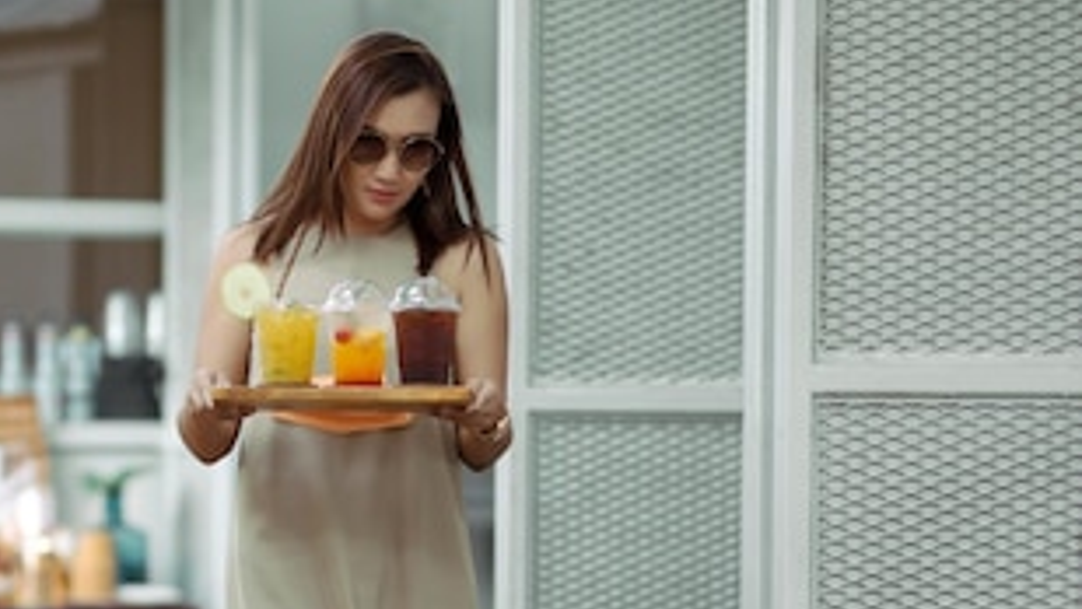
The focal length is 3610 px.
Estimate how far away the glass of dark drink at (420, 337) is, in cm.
581.6
